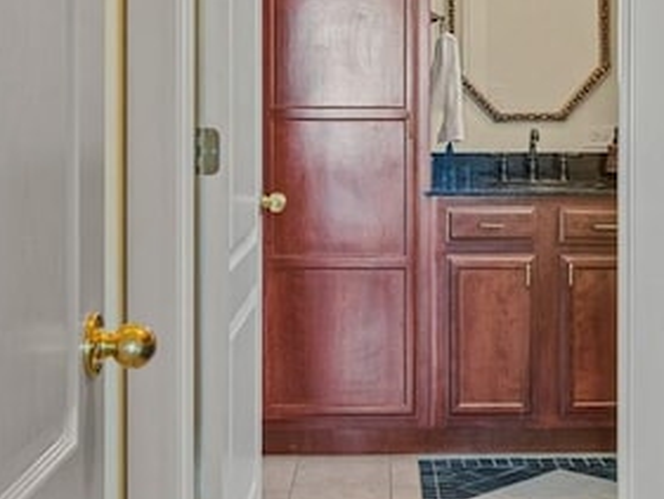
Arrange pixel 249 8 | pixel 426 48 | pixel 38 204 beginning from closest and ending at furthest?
1. pixel 38 204
2. pixel 249 8
3. pixel 426 48

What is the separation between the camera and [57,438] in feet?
3.73

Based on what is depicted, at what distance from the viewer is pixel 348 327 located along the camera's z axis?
423 centimetres

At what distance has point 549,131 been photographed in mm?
4688

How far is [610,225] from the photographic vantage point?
4099mm

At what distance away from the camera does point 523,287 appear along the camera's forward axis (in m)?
4.15

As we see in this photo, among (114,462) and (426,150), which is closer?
(114,462)

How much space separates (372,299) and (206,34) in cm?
205

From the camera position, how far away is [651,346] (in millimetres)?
2108

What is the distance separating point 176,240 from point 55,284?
1.04 metres

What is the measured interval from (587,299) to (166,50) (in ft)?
7.80

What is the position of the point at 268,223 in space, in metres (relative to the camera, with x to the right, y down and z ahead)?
(-0.22, -0.09, 4.22)

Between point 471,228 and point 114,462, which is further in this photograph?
point 471,228

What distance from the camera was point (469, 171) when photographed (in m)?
4.71

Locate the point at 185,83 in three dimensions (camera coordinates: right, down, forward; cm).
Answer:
(-26, -29, 216)

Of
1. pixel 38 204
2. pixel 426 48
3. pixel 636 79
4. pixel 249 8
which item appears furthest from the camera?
pixel 426 48

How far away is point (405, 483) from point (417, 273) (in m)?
0.70

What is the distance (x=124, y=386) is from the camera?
2165 millimetres

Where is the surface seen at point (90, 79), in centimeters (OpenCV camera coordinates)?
(-24, -17, 122)

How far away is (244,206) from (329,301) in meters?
1.58

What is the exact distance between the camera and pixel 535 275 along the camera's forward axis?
4.15 metres

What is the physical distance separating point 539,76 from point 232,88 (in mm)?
2428

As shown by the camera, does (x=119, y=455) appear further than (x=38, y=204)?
Yes
